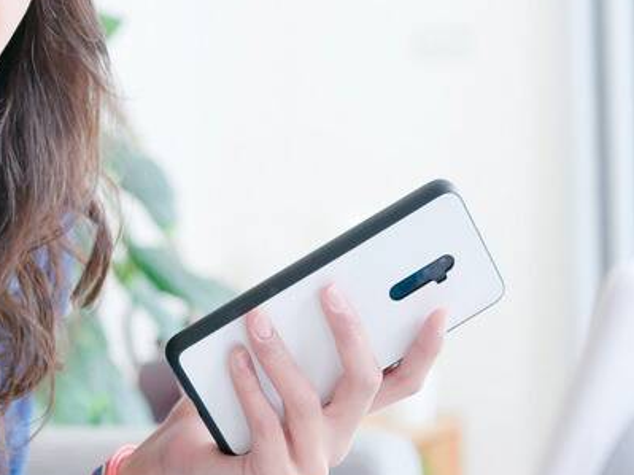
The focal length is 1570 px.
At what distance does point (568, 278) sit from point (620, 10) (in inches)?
24.7

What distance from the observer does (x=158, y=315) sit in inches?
97.8

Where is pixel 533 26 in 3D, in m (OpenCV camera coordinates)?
(0.50, -0.49, 3.74)

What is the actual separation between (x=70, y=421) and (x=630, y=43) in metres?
1.89

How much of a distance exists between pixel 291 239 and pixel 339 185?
187 millimetres

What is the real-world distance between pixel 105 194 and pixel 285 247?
2.60m

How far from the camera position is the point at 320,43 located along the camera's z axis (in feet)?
12.7

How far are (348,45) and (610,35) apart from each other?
64 centimetres

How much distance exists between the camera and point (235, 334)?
0.95 metres

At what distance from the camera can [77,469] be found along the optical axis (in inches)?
68.7

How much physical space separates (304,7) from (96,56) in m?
2.85

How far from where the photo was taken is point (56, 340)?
3.88 ft

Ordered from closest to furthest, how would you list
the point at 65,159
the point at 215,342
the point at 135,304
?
the point at 215,342
the point at 65,159
the point at 135,304

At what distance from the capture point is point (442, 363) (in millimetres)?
3783

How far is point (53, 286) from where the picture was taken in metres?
1.19

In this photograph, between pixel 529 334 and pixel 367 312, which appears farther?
pixel 529 334

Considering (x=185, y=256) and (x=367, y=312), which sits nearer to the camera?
(x=367, y=312)

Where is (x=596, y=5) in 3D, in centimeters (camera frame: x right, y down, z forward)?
(63, -53, 364)

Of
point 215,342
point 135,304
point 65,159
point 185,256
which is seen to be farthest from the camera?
point 185,256

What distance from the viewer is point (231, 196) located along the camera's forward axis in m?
3.78

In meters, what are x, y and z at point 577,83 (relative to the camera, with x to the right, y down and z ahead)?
(0.58, -0.35, 3.59)

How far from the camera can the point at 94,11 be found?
107 cm

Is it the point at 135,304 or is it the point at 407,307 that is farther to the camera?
the point at 135,304
